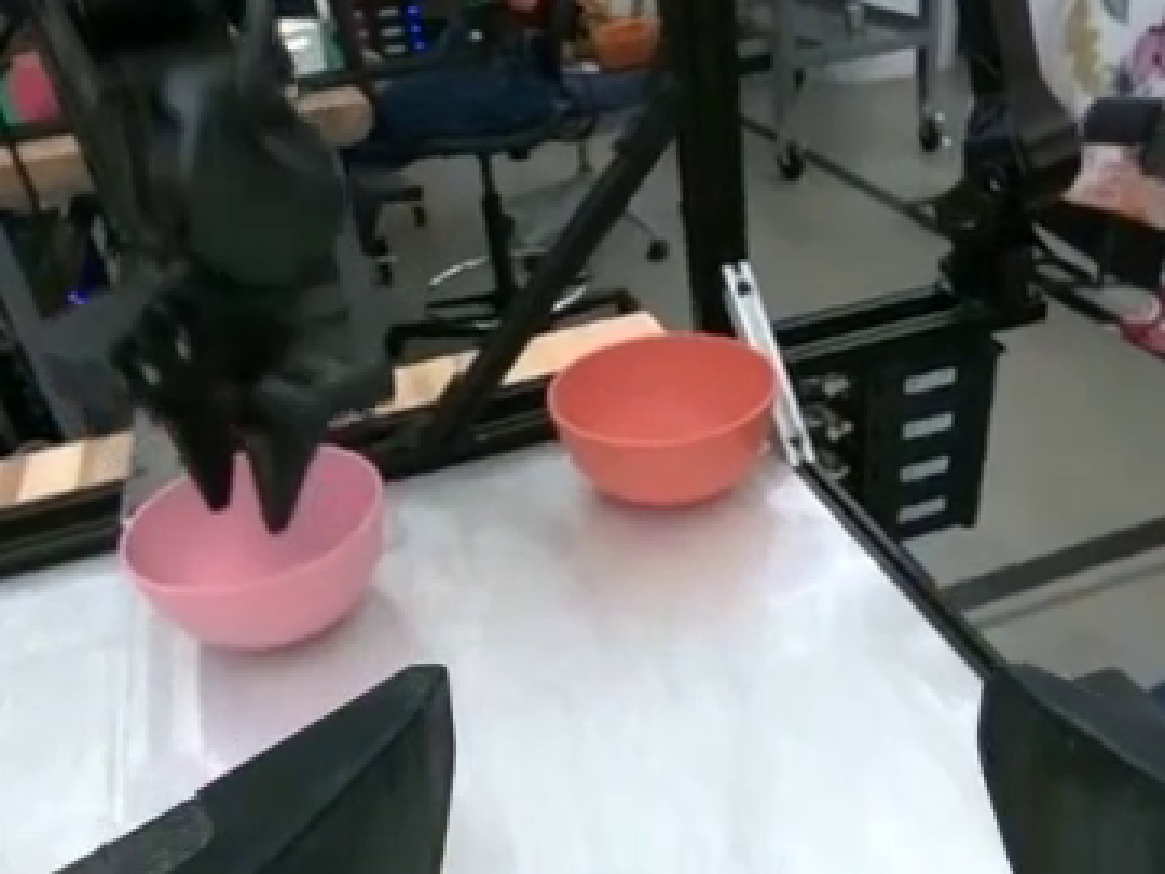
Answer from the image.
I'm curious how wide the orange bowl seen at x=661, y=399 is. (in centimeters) Around 15.1 cm
